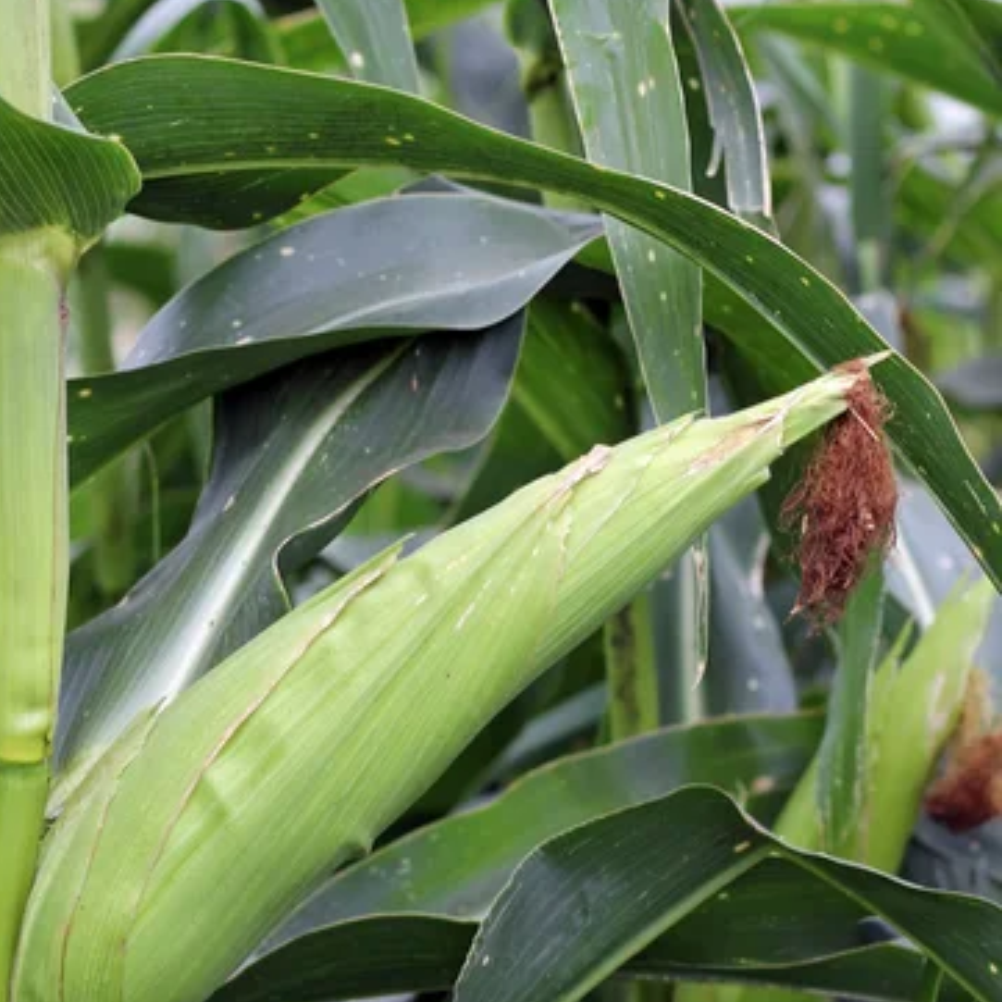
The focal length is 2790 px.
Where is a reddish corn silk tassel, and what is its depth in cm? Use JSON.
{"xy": [845, 503], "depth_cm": 70.5}
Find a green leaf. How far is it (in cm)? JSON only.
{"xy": [267, 334], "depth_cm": 81.2}
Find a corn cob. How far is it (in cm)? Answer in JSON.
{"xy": [334, 742], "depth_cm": 66.7}
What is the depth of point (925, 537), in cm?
104.9
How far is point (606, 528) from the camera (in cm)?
67.8
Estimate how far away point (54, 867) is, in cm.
67.4
